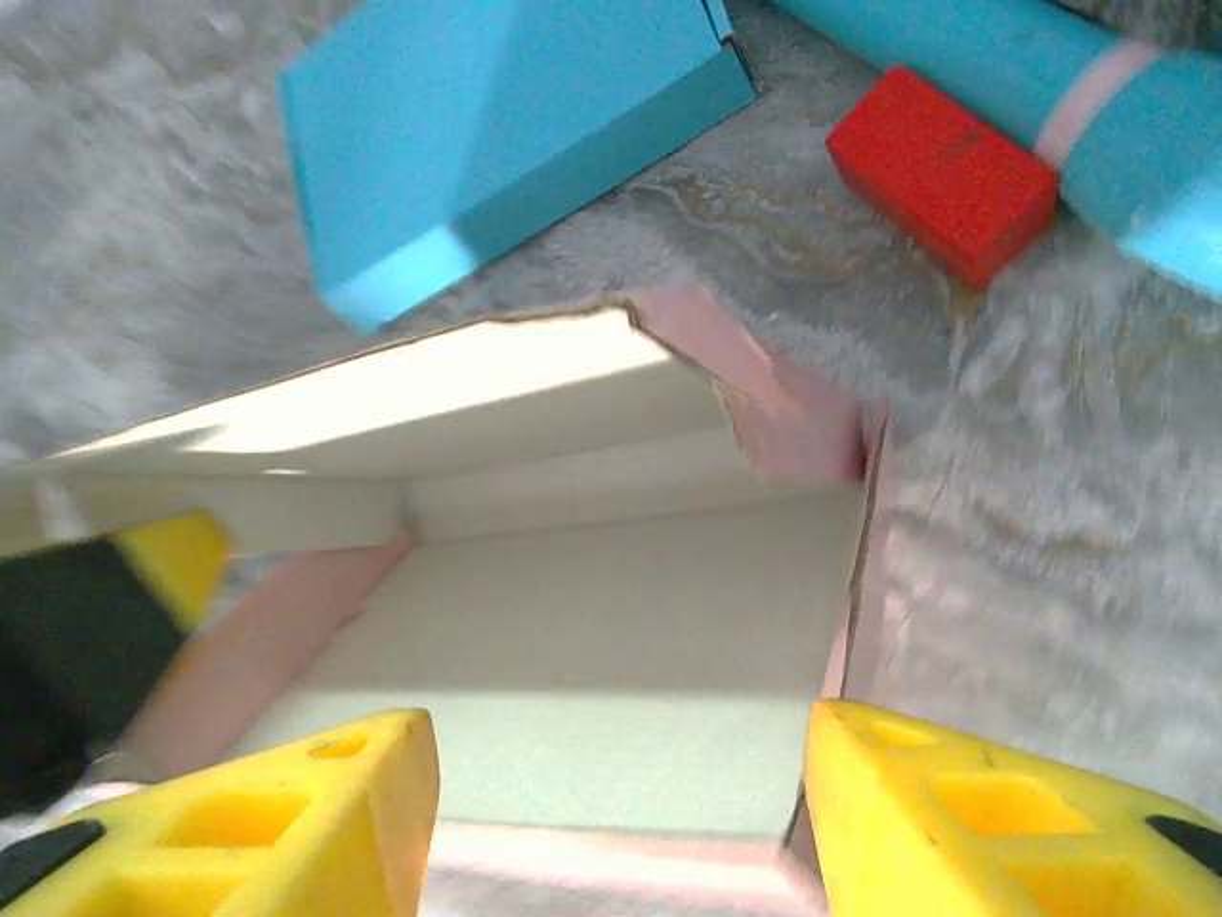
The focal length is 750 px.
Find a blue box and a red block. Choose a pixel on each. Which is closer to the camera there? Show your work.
Blue box: pixel (455, 125), depth: about 29.6 cm
Red block: pixel (957, 182), depth: about 20.4 cm
Comparison: 20.4 < 29.6
Closer: red block
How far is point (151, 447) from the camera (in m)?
0.175
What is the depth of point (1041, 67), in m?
0.191
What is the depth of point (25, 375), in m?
0.499
